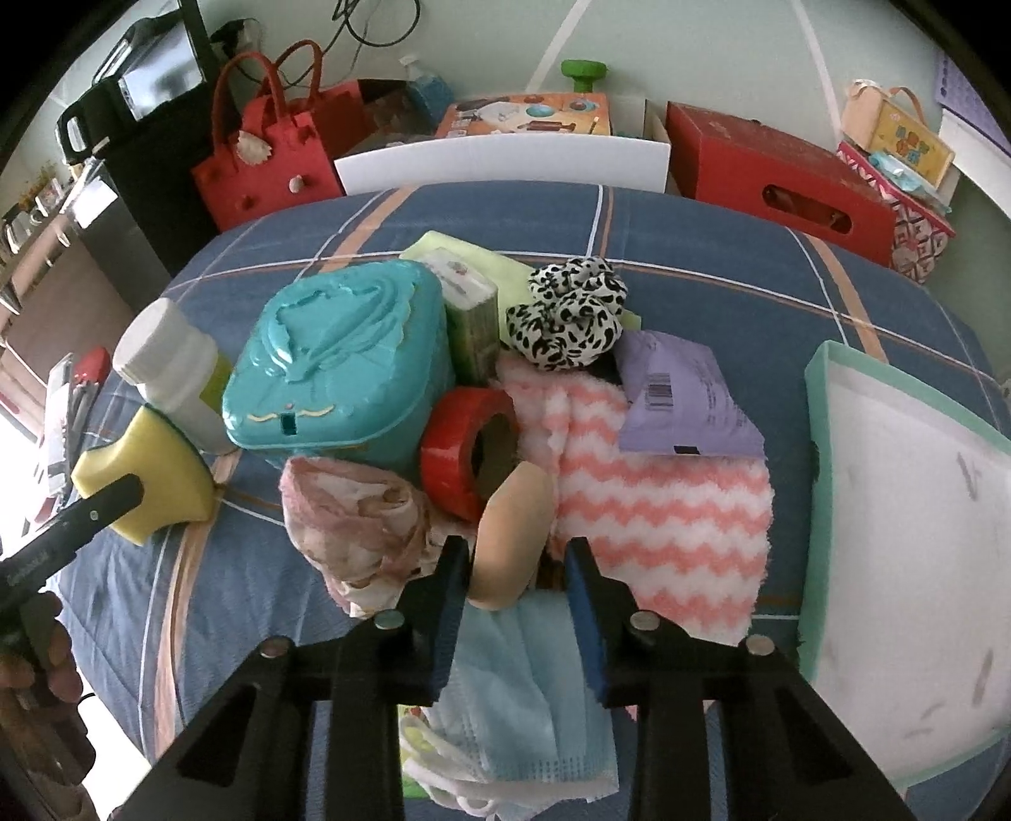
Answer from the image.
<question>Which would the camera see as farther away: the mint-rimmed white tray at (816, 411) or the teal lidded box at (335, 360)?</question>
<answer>mint-rimmed white tray</answer>
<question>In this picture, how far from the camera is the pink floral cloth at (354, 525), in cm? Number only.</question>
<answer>11.0</answer>
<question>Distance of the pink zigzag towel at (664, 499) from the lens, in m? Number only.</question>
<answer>0.138</answer>
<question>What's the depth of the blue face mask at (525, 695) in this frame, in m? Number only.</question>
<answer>0.108</answer>
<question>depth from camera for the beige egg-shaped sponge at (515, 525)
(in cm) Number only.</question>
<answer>11.2</answer>
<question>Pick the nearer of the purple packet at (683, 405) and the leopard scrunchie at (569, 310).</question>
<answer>purple packet</answer>
